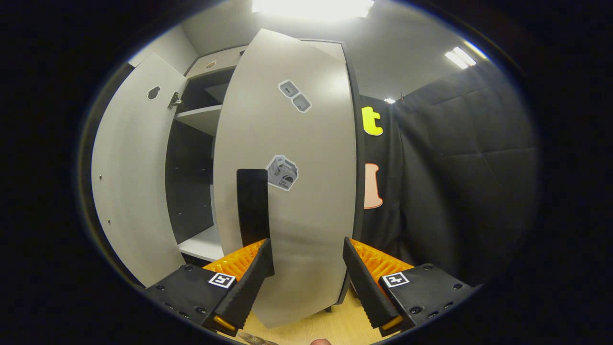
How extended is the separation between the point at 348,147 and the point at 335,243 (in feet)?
0.732

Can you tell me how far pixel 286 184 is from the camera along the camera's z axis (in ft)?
0.885

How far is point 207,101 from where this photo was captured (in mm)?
414

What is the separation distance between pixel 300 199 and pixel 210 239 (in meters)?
0.396

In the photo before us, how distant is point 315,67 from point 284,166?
29.0cm

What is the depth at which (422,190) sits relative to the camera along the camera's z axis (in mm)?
718

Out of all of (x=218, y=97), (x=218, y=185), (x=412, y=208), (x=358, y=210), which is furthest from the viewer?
(x=412, y=208)

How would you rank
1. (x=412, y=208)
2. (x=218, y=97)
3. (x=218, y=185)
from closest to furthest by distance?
1. (x=218, y=185)
2. (x=218, y=97)
3. (x=412, y=208)

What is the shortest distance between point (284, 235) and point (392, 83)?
4.771ft

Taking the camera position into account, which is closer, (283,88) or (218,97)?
(283,88)

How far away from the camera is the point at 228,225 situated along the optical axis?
0.252 m

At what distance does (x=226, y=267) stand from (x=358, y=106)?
0.374 m

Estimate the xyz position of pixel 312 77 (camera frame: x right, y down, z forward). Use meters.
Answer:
(0.013, -0.254, 0.278)

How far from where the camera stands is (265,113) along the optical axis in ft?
0.867

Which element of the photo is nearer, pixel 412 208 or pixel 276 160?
pixel 276 160

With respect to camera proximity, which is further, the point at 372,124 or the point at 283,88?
the point at 372,124

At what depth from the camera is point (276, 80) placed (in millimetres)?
268

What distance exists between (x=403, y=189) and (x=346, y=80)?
87.8 cm

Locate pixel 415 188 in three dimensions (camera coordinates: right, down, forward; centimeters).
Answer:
(68.5, 9.1, 76.9)

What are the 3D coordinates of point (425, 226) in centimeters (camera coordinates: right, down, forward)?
(70.7, 34.6, 64.4)

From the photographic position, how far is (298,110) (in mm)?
273

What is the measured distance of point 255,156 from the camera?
26.1cm

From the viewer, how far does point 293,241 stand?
27.2 cm
